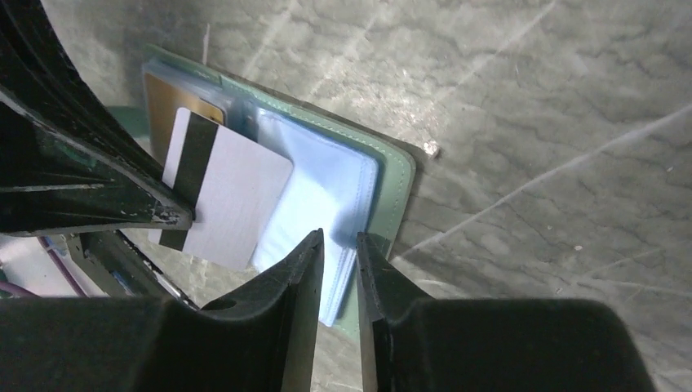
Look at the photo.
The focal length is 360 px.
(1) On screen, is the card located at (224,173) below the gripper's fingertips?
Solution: no
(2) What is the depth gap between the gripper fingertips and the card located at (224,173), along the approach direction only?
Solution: 3.3 cm
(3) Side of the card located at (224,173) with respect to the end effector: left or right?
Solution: left
